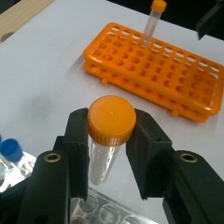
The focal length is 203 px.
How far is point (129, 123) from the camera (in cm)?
9.1
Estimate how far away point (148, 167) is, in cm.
7.7
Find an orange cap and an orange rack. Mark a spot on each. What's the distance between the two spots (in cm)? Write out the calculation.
Orange cap: at (111, 120), depth: about 9.2 cm
Orange rack: at (155, 65), depth: about 35.5 cm
Difference across the image: about 13.6 cm
Depth difference = 35.5 - 9.2 = 26.3 cm
Distance = sqrt(difference across the image^2 + depth difference^2) = sqrt(13.6^2 + 26.3^2) = 29.6 cm
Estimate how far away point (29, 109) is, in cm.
33.8
